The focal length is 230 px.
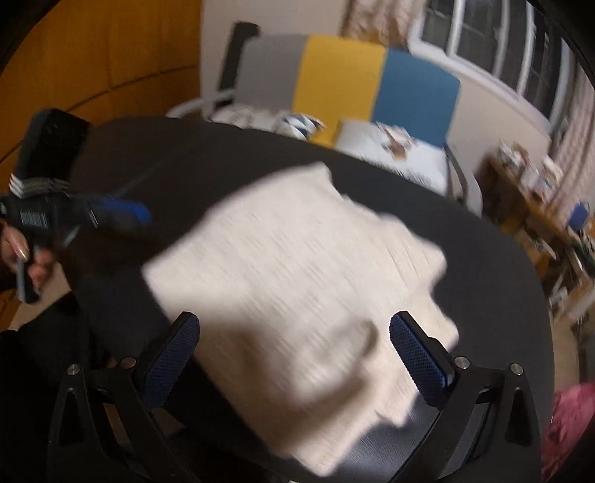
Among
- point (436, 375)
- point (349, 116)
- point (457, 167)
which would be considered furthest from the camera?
point (349, 116)

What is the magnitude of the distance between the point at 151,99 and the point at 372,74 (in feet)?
4.14

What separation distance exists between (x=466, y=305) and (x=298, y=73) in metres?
1.12

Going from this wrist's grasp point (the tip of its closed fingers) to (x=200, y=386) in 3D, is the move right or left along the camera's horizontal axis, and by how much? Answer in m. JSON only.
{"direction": "left", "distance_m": 0.091}

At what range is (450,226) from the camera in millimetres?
380

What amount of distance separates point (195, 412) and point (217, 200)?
314 mm

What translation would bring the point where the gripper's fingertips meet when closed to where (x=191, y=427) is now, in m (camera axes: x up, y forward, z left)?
(-0.132, 0.021, 0.097)

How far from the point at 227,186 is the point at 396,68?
0.95m

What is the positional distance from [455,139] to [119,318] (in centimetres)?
156.4

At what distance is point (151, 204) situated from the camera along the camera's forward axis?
347 millimetres

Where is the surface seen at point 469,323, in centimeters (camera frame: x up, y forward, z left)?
(-10.8, 24.5, -25.5)

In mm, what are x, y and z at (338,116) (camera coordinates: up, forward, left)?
(612, 920, -212)

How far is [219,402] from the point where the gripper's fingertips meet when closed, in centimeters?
13.6

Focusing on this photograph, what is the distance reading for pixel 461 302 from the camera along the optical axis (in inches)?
10.51

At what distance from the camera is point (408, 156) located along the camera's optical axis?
74.3cm

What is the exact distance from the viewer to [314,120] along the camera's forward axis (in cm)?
93.1

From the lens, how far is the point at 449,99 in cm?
68.5

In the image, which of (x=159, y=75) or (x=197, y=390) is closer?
(x=197, y=390)

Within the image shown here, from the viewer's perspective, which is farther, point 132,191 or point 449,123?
point 449,123

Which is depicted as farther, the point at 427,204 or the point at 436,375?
the point at 427,204

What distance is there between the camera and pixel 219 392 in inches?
7.05

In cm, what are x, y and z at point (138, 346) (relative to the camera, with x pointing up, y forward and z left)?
(-10.9, 19.5, 17.2)

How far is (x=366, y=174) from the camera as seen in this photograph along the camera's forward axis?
46.0 centimetres

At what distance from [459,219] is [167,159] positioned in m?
0.68

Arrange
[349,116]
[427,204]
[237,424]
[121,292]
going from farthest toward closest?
[349,116], [427,204], [121,292], [237,424]

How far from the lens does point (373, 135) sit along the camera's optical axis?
79.0cm

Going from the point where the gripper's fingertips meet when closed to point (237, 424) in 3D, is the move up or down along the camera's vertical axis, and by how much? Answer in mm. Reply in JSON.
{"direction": "down", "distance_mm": 126}
